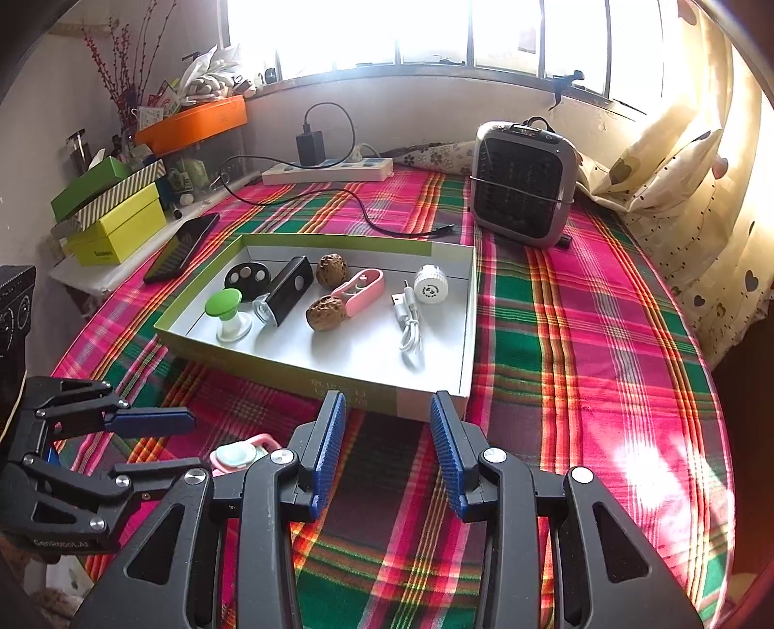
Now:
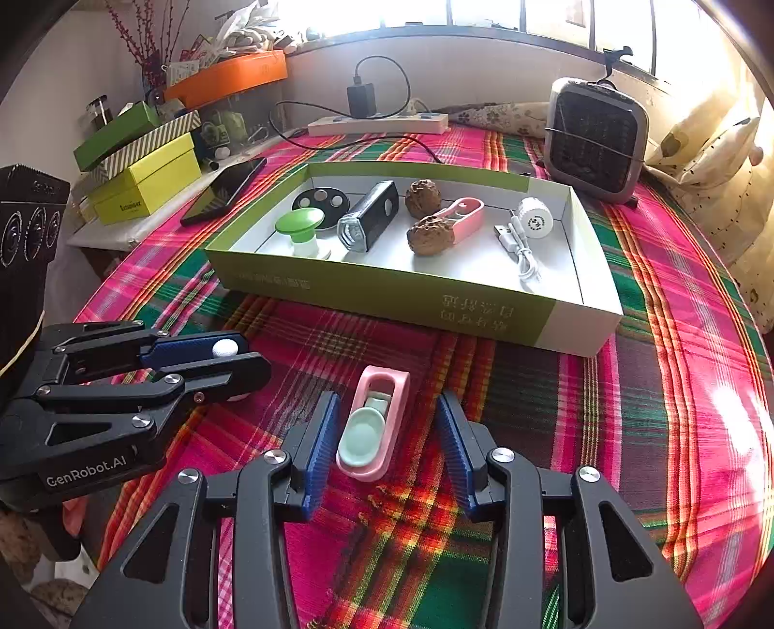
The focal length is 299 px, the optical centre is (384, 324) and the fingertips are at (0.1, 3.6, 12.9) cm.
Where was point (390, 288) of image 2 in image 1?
[274, 372]
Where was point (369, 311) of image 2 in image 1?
[269, 385]
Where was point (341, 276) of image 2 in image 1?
[242, 361]
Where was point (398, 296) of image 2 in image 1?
[283, 379]
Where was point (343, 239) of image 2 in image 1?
[259, 315]
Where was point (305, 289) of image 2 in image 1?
[224, 365]
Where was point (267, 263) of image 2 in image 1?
[195, 345]
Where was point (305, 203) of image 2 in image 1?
[234, 278]
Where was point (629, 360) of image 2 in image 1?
[503, 425]
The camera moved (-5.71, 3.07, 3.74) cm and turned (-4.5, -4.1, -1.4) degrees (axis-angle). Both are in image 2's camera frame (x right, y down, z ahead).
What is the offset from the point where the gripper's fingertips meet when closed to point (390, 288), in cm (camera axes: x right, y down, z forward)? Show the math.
In image 1: (274, 372)
Lens distortion: too large to triangulate
Estimated depth ≈ 14.0 cm
Right of the camera = (x - centre x) * depth / focal length = (390 - 384) * 14.0 / 299 = 0.3 cm
Down from the camera = (y - centre y) * depth / focal length = (288 - 324) * 14.0 / 299 = -1.7 cm
Offset = (right, down, depth) - fingertips = (0.3, -1.7, 14.0) - (0.1, 3.6, 12.9) = (0.2, -5.3, 1.1) cm
Would the fingertips close on that exact spot? no
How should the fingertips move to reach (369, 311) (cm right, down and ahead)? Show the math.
In image 1: (269, 385)
Lens distortion: too large to triangulate
Estimated depth ≈ 15.8 cm
Right of the camera = (x - centre x) * depth / focal length = (369 - 384) * 15.8 / 299 = -0.8 cm
Down from the camera = (y - centre y) * depth / focal length = (311 - 324) * 15.8 / 299 = -0.7 cm
Offset = (right, down, depth) - fingertips = (-0.8, -0.7, 15.8) - (0.1, 3.6, 12.9) = (-0.9, -4.3, 2.9) cm
Would the fingertips close on that exact spot? no
